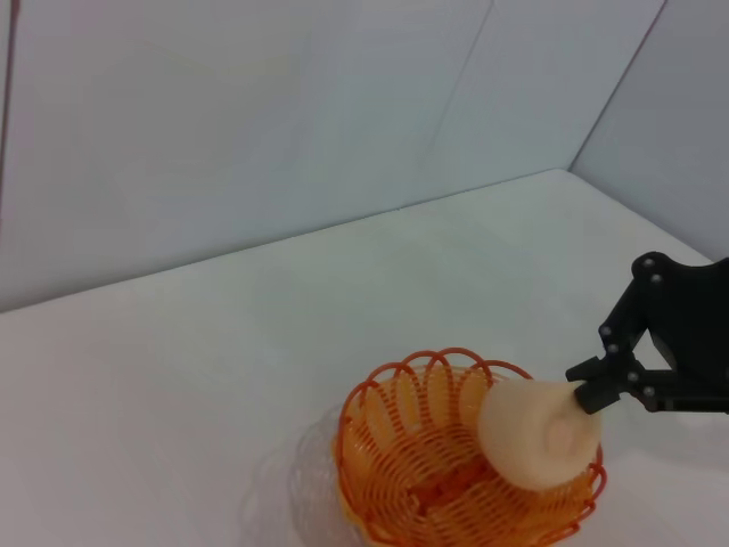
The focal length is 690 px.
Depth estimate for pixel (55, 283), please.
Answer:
Around 438 millimeters.
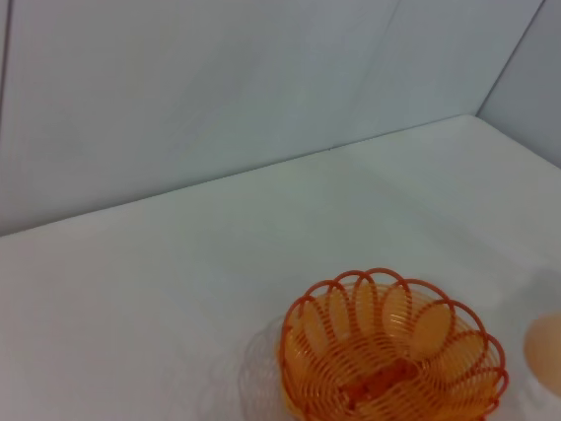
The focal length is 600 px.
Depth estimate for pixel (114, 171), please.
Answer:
Around 476 millimeters.
